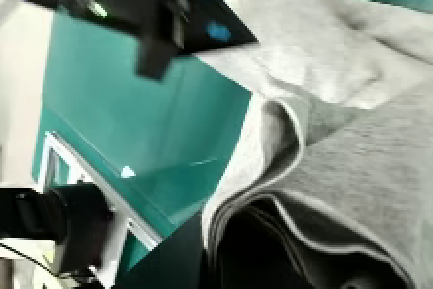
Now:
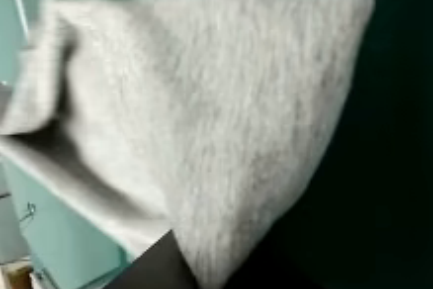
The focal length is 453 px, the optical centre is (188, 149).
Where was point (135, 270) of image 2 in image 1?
on the gripper
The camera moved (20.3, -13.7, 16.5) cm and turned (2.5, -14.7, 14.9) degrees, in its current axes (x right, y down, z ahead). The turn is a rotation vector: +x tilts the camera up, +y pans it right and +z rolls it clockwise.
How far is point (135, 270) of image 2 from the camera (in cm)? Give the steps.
Match in image 1: it moves with the camera, so can't triangulate
Estimated depth ≈ 11.5 cm
